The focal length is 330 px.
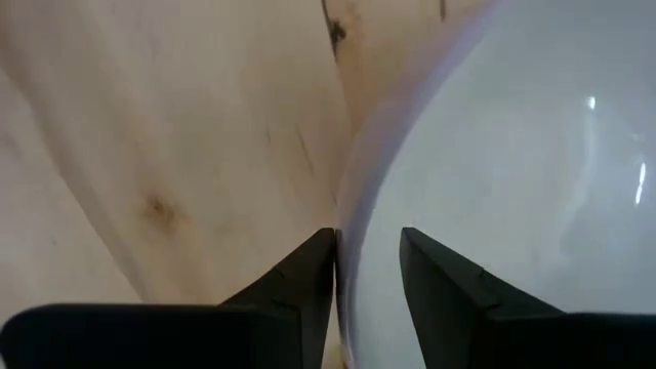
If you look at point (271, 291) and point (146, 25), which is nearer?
point (271, 291)

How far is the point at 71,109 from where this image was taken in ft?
0.461

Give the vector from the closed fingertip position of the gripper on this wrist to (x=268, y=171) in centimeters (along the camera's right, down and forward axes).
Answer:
(-4.2, -2.7, 5.8)

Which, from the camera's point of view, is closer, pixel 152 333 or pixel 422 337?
pixel 152 333

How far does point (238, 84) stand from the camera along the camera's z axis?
152mm

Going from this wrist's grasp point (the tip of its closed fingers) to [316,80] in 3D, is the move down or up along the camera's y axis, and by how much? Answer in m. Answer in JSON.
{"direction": "up", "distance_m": 0.071}

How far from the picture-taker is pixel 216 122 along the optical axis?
0.155 metres

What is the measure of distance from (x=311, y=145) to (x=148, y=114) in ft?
0.248

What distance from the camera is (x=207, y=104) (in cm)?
15.2

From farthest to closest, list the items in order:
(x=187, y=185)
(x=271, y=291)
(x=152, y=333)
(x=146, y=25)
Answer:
1. (x=187, y=185)
2. (x=146, y=25)
3. (x=271, y=291)
4. (x=152, y=333)

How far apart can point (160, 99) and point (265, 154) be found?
0.052 m

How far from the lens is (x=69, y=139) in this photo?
0.474ft

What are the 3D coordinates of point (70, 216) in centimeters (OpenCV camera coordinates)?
(-12.4, 1.4, 15.6)

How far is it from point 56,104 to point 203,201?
72 millimetres

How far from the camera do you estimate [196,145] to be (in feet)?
0.512

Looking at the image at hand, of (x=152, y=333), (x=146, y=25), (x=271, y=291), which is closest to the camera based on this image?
(x=152, y=333)

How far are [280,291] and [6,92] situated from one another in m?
0.154

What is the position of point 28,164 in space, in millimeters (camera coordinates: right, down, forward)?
(-134, -11, 145)

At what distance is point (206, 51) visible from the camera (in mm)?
145

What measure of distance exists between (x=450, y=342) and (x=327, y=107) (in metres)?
0.122

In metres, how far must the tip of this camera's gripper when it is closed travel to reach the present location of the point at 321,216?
0.074

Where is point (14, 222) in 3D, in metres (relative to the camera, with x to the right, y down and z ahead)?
(-0.146, 0.016, 0.152)

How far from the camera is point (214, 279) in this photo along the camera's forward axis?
180 millimetres

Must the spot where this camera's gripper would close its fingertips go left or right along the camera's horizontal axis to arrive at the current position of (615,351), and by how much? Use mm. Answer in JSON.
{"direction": "right", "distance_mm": 20}

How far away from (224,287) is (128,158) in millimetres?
83

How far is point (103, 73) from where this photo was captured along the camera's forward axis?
5.47 inches

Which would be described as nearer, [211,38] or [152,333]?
[152,333]
